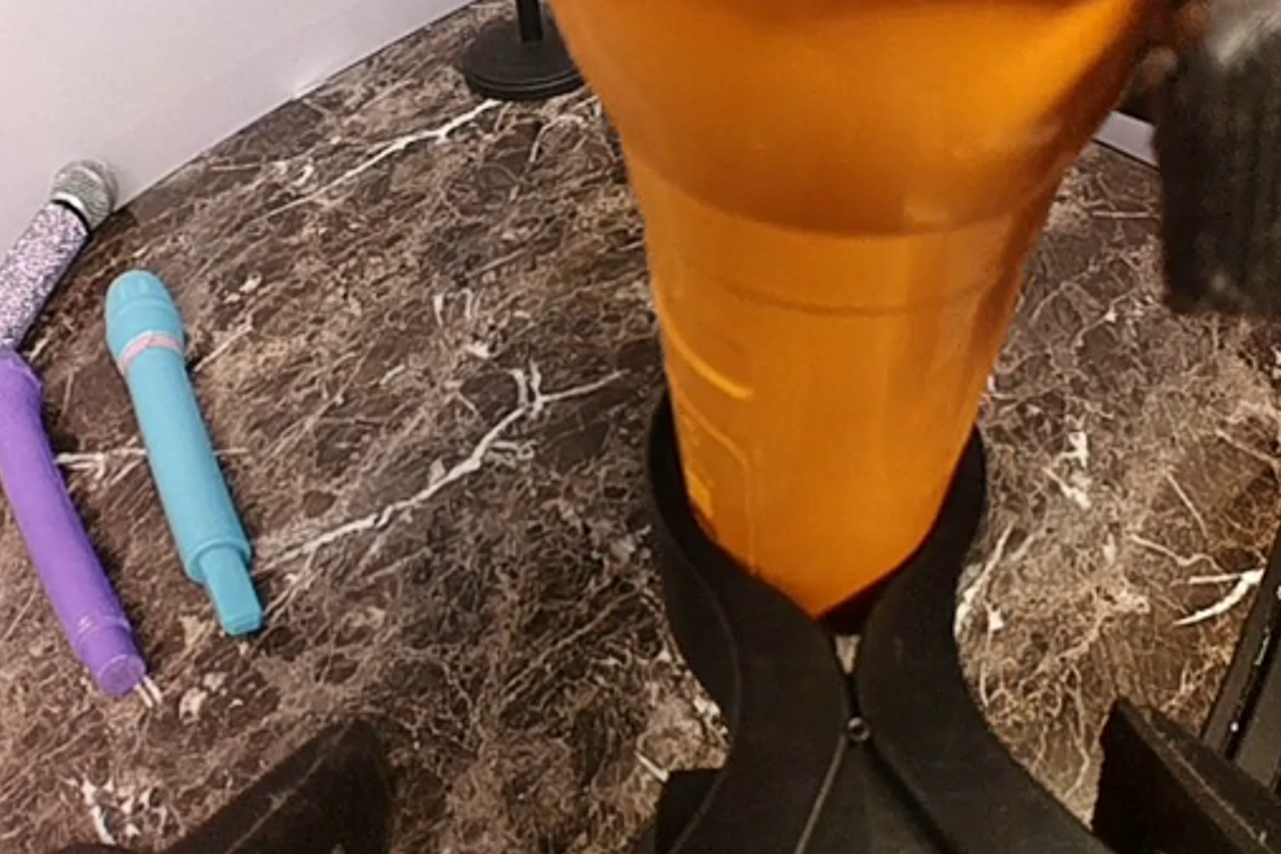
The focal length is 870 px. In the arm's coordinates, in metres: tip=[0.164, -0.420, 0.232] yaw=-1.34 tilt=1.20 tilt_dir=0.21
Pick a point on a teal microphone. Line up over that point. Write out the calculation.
Teal microphone: at (142, 314)
Where the gripper would land: (745, 776)
Offset right in the picture ≈ -0.306 m
Offset up in the picture ≈ 0.251 m
Picture right, in the arm's axes = (cos(yaw), sin(yaw)) = (cos(-1.34), sin(-1.34)) = (0.229, -0.973)
Picture up, in the arm's axes = (-sin(yaw), cos(yaw)) = (0.973, 0.229)
Move = offset right × picture right + offset up × picture up = -0.306 × (0.229, -0.973) + 0.251 × (0.973, 0.229) = (0.174, 0.355) m
New position = tip + move = (0.164, -0.420) + (0.174, 0.355) = (0.338, -0.065) m
Length of the move = √(0.174² + 0.355²) = 0.395 m
Lined up before moving (within 0.02 m)? 0.395 ≥ 0.02, so no
